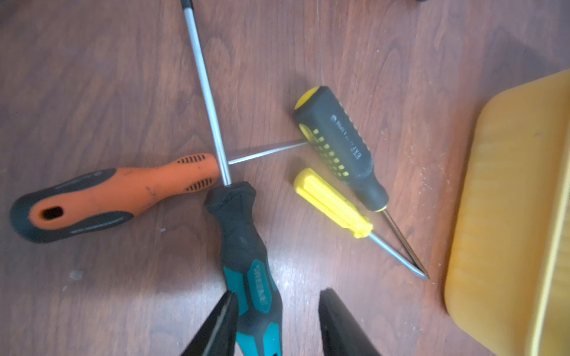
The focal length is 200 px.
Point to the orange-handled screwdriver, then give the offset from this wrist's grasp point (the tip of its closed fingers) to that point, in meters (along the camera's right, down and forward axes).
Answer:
(123, 197), offset (-0.072, -0.044, -0.004)

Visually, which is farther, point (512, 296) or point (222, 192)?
point (512, 296)

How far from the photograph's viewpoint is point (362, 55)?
0.501 ft

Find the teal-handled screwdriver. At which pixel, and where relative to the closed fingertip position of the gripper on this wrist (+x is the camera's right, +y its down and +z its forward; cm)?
[246, 262], offset (-1.8, -1.2, 1.1)

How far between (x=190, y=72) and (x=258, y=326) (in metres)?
0.14

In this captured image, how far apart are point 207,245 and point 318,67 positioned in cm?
13.7

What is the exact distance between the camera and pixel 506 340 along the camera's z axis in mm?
148

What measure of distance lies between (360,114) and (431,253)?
145mm

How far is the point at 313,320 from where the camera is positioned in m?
0.15

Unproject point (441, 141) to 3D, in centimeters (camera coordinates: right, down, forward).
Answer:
(14.9, -3.7, 18.5)

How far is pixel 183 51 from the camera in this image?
0.376 feet

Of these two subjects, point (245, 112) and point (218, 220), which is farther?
point (245, 112)

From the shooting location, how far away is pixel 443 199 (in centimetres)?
19.1

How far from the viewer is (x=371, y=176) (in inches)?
5.33

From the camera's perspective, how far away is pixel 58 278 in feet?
0.34

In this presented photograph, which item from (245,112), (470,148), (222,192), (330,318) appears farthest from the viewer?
(470,148)

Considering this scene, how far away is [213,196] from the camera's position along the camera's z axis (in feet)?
0.35

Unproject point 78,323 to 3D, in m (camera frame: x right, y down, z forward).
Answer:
(-0.110, 0.071, 0.108)

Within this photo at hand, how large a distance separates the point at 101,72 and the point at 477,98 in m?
0.30
